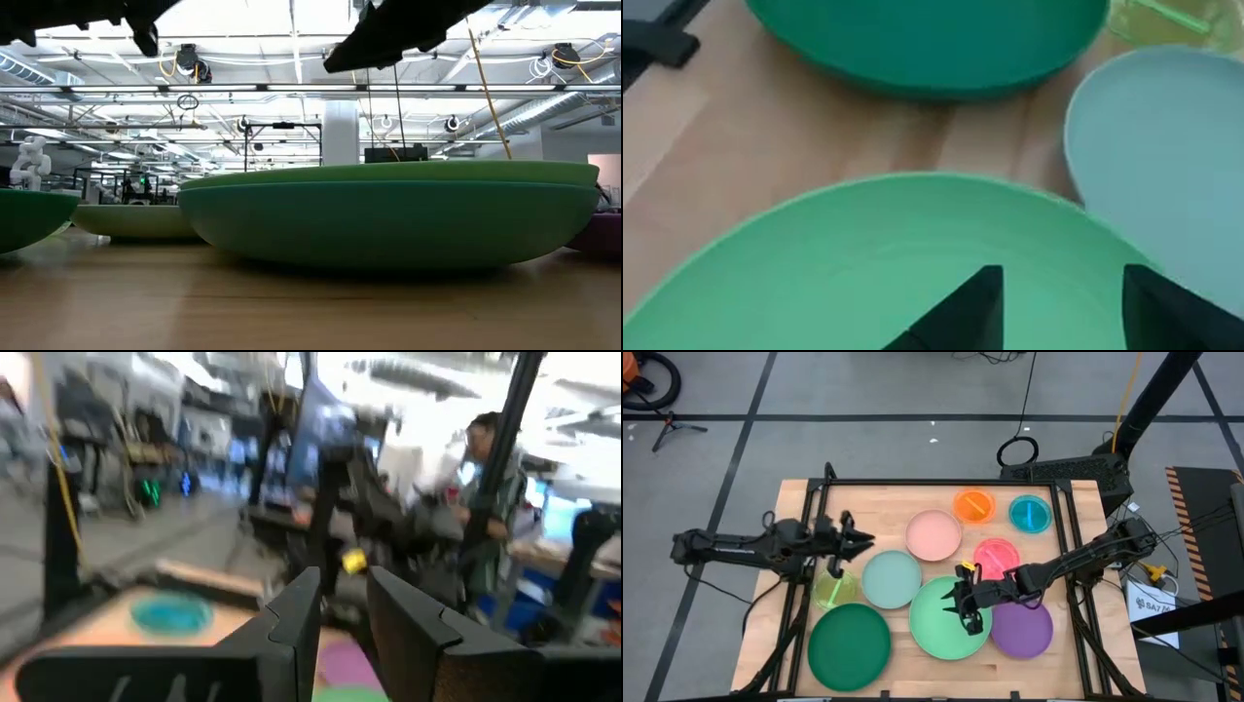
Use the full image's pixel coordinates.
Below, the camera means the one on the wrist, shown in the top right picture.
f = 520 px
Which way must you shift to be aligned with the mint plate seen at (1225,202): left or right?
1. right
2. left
1
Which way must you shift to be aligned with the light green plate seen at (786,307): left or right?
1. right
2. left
2
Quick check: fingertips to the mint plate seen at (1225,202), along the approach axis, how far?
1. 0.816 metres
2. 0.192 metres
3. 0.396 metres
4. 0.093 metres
2
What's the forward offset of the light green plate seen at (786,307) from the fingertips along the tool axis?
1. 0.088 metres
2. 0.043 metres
1
